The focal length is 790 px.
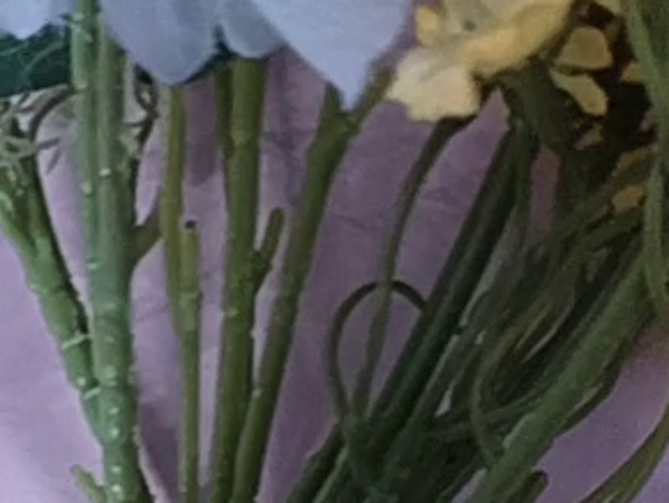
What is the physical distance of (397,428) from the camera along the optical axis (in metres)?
0.092

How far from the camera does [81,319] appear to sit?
124 mm

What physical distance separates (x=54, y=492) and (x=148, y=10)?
99 mm

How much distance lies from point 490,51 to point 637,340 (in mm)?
43

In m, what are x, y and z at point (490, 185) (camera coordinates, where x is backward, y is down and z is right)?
(-0.093, -0.008, 0.019)

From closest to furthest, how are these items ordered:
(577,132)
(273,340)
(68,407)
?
(577,132), (273,340), (68,407)

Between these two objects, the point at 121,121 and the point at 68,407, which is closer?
the point at 121,121

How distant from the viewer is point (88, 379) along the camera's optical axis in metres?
0.121

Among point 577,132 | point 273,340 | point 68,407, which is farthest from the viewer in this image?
point 68,407

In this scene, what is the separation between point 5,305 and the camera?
0.469ft

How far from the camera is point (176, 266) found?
0.360 ft

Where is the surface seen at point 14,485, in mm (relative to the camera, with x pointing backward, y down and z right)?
(-139, 45, -62)

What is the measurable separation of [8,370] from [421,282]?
8.5 cm

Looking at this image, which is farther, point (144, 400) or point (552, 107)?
point (144, 400)

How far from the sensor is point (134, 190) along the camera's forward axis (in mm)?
112

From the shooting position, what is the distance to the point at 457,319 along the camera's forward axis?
91 millimetres

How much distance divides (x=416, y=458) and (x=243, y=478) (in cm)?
2.6

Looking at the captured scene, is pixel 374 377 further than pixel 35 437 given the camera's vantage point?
No

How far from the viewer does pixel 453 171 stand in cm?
10.4

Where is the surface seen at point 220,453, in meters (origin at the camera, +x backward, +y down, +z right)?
(-0.103, 0.027, -0.015)

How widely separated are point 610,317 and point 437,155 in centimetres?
3.7

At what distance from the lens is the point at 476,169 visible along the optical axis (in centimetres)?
10.2
